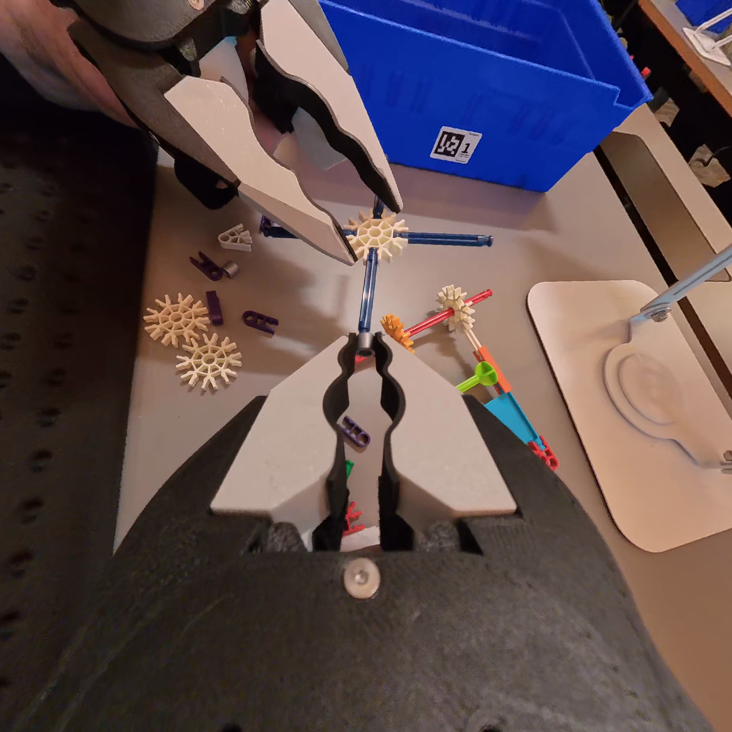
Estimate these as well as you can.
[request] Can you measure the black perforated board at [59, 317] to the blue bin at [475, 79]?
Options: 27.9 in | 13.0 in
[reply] 13.0 in
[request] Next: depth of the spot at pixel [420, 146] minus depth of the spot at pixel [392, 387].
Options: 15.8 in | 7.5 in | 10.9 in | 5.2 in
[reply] 7.5 in
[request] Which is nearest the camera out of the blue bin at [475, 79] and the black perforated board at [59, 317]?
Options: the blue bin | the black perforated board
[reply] the black perforated board
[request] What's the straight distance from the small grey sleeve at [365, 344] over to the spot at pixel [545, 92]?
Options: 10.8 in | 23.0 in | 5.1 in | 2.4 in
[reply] 10.8 in
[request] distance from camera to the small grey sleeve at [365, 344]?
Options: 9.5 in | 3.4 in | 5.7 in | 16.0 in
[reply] 5.7 in
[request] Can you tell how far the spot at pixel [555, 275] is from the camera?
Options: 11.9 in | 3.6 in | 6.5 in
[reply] 11.9 in
